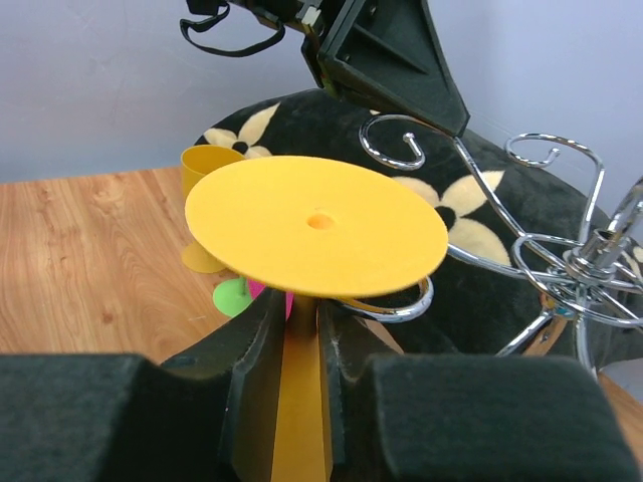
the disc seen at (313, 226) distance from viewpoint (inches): 5
